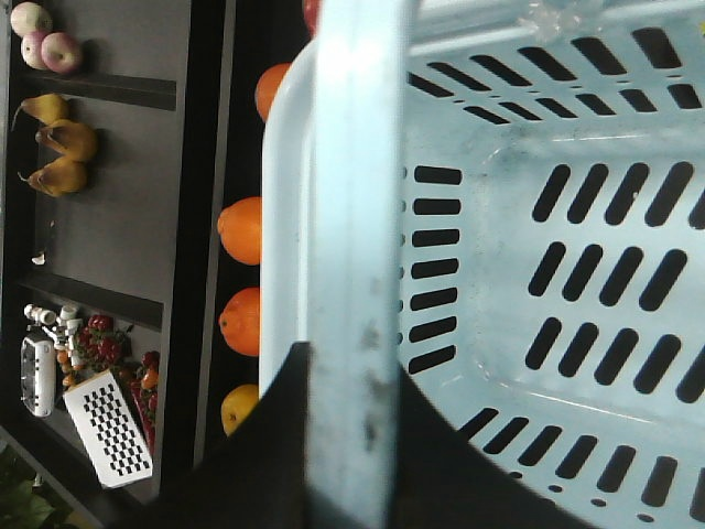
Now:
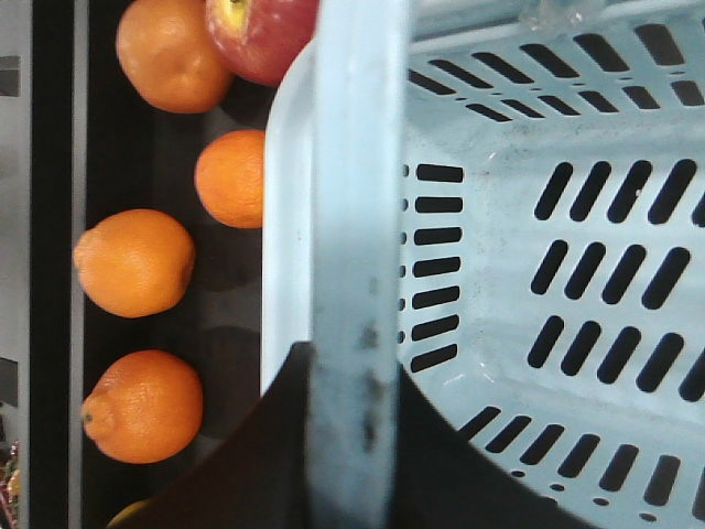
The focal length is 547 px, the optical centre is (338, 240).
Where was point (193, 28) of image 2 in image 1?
hidden
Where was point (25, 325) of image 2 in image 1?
[171, 269]
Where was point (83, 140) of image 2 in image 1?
[222, 151]
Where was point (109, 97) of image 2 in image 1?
[239, 123]
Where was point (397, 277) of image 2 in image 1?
moved
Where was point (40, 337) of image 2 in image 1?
[179, 278]
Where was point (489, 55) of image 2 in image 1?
moved
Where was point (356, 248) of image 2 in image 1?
moved
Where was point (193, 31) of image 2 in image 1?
hidden
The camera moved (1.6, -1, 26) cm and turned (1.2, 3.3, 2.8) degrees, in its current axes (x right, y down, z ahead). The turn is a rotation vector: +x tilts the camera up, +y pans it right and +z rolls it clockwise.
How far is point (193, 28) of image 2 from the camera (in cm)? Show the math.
In image 1: hidden, so can't triangulate
Depth ≈ 39.9 cm
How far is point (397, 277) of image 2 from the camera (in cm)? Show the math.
In image 1: it moved, so can't triangulate
Depth ≈ 7.5 cm
